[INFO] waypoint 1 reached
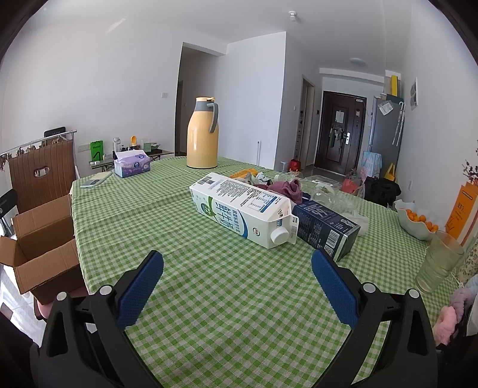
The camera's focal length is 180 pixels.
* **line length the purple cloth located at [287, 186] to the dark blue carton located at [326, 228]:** 162 millimetres
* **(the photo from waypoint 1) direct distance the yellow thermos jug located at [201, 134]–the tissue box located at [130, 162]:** 306 millimetres
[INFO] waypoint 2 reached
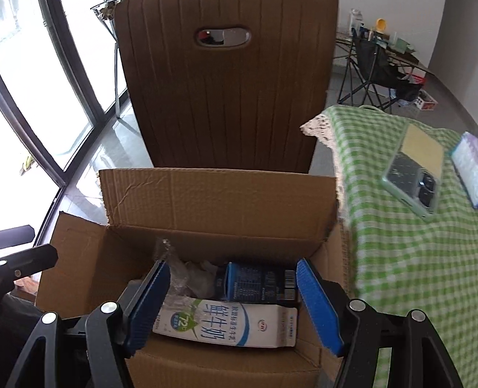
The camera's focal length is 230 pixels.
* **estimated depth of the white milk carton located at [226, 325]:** 302 millimetres
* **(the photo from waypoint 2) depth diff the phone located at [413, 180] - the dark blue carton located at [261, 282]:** -124 millimetres
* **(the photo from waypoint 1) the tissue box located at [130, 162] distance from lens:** 616 millimetres
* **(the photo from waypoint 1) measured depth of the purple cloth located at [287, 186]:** 434 millimetres
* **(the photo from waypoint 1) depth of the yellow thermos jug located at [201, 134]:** 713 millimetres
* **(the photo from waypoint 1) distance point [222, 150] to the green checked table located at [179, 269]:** 3658 millimetres
